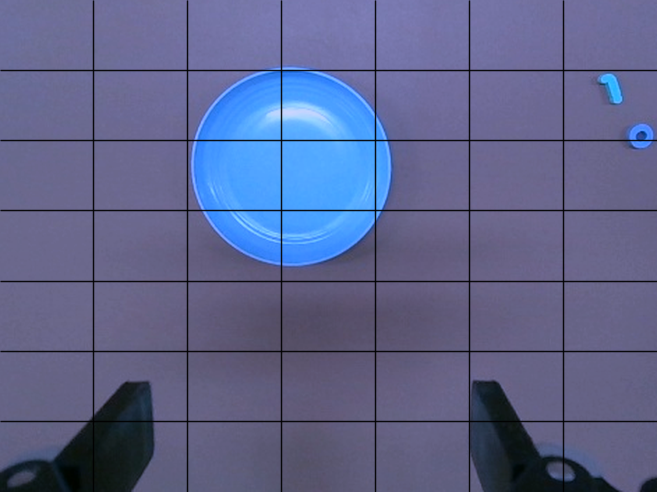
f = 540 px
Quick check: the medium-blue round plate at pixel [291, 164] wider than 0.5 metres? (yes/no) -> No.
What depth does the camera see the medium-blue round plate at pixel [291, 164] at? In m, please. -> 0.553 metres.
